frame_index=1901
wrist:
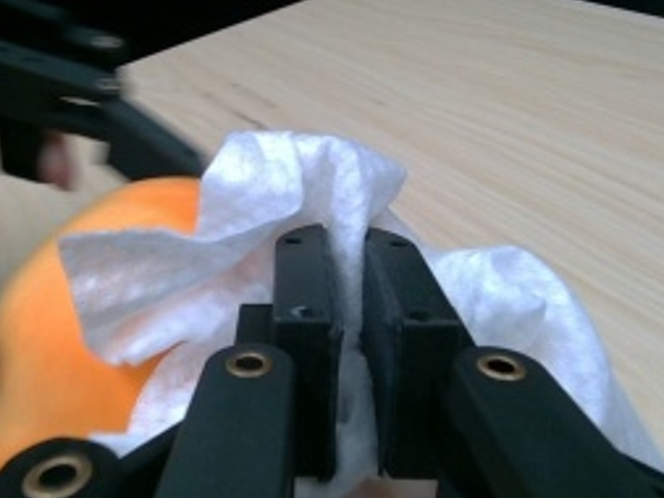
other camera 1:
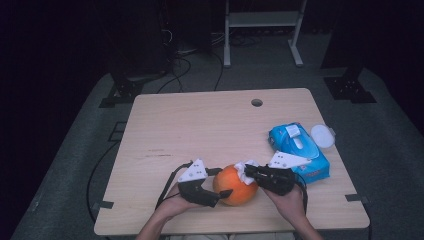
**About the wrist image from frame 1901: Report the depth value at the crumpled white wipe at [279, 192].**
around 10.8 cm

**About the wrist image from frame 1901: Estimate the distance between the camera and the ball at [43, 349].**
around 9.9 cm

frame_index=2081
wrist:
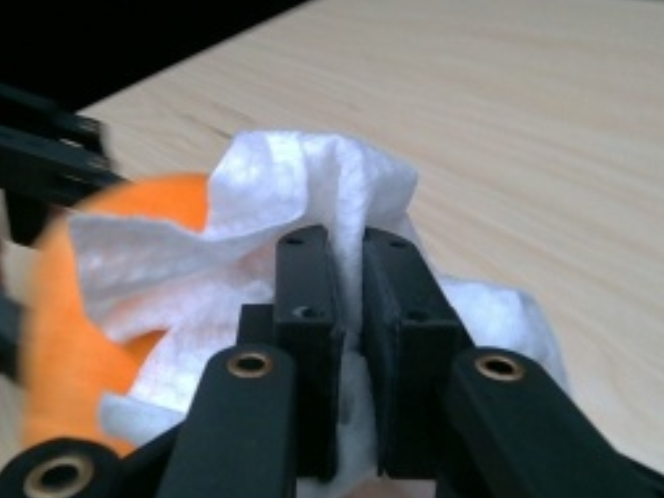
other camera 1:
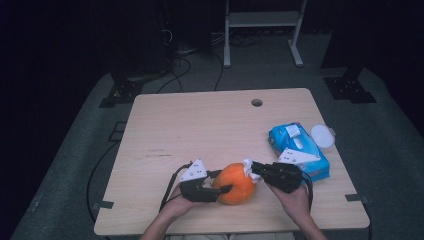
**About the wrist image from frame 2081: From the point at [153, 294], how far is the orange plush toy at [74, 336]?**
around 1.8 cm

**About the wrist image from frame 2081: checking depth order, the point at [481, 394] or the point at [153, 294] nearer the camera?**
the point at [481, 394]

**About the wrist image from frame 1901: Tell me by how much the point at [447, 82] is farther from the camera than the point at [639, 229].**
around 13.3 cm

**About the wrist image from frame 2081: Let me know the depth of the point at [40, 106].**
around 19.6 cm

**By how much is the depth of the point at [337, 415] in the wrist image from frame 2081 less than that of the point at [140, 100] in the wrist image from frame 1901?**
36.1 cm

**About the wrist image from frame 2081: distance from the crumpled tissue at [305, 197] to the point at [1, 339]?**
around 8.5 cm

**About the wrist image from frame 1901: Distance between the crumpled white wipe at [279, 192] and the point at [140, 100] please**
around 37.7 cm

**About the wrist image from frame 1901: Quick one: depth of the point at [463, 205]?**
around 31.5 cm

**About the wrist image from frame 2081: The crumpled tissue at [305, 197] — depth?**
around 10.9 cm

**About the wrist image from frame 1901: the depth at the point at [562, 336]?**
around 9.6 cm

